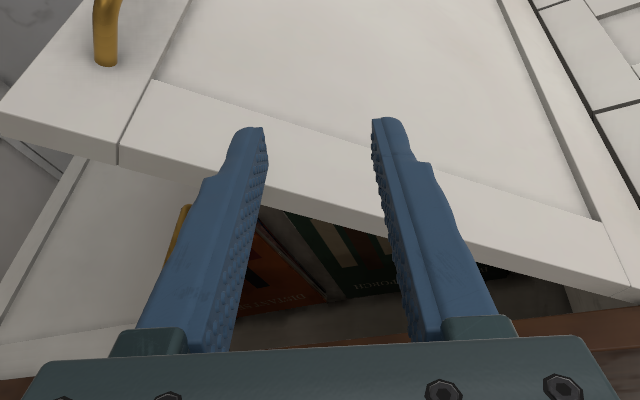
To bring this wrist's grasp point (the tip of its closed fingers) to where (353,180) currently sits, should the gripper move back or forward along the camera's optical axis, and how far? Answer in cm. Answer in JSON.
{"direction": "forward", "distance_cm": 8.8}

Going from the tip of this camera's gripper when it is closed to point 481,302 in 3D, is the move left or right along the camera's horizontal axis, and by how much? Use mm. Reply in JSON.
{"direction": "right", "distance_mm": 31}

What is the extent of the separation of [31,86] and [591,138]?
1.462ft

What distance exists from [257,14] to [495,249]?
24.7cm

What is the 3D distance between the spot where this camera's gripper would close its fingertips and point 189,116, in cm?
10.3

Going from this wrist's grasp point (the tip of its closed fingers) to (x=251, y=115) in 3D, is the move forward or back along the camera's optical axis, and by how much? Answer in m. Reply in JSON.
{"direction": "forward", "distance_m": 0.089}

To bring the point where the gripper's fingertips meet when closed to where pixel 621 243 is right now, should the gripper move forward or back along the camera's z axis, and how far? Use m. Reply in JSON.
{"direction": "forward", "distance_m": 0.152}

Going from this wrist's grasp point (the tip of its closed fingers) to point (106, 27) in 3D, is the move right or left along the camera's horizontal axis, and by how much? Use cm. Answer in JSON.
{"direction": "left", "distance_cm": 10.9}

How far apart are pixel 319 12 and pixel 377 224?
219 mm

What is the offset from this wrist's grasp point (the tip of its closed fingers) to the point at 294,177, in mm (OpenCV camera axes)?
(-14, 10, 72)

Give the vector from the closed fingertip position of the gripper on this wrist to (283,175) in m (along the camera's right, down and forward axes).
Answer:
(-0.020, 0.009, 0.070)

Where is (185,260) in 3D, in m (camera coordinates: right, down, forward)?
(-0.031, 0.014, 0.098)

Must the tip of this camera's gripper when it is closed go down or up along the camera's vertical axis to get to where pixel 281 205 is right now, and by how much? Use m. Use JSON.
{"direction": "down", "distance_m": 0.026}

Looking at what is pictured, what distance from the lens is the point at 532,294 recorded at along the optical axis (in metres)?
0.81

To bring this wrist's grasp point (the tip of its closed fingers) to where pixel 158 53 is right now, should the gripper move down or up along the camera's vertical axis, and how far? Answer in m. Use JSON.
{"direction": "up", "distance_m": 0.066}

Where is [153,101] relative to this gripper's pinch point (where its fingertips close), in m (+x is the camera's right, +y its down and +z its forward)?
(-0.091, -0.031, 0.067)

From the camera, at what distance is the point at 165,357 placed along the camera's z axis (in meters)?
0.06

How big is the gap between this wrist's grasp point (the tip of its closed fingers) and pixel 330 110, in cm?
13.7

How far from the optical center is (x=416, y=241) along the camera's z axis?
0.323ft

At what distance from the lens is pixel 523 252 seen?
0.892 feet
